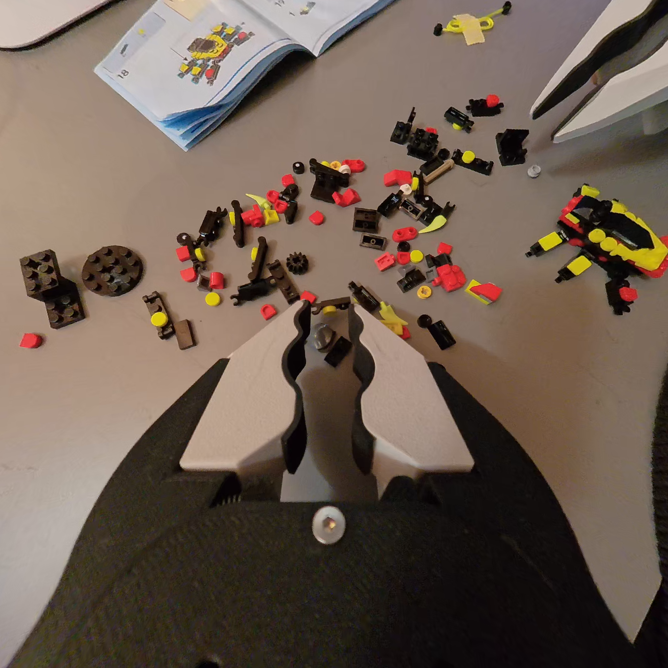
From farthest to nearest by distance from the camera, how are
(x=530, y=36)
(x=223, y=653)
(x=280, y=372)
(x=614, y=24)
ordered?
(x=530, y=36), (x=614, y=24), (x=280, y=372), (x=223, y=653)

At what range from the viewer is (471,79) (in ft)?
0.72

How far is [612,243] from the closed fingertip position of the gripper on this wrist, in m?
0.17

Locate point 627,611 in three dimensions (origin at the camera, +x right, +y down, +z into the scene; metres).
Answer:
(0.140, 0.132, 0.134)

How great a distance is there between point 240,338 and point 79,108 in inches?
8.17

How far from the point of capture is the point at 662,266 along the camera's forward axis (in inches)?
6.43

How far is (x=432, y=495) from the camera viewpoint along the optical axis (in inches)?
2.41

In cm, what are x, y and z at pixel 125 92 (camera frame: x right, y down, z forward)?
(-14.8, -17.1, 19.9)

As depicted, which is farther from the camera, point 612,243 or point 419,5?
point 419,5

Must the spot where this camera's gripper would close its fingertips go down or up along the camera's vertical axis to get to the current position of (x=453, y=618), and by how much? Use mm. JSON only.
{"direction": "down", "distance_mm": 55}

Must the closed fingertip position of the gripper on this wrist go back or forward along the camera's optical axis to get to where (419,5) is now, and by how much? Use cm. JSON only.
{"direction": "forward", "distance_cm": 8.6}

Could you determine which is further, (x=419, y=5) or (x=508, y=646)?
(x=419, y=5)

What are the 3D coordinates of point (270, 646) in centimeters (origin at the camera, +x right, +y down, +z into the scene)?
(-0.9, 4.2, 3.8)

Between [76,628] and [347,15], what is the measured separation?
0.35m

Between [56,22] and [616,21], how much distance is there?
36.5 centimetres

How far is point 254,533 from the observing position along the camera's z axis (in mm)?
49

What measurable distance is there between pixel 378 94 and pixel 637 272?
0.21 metres

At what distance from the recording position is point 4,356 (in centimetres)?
15.2

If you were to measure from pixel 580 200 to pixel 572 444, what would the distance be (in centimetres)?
14.5

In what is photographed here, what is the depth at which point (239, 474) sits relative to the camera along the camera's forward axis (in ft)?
0.20

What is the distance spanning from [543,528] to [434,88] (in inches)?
11.09

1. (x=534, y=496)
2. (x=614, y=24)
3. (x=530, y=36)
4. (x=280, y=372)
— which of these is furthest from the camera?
(x=530, y=36)

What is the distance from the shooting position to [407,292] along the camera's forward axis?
0.565 feet

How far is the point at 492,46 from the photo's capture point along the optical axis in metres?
0.23

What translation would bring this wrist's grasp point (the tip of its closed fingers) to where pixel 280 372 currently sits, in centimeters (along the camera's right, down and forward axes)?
(-1.7, 2.7, -6.3)

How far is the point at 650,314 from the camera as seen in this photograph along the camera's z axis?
17.5cm
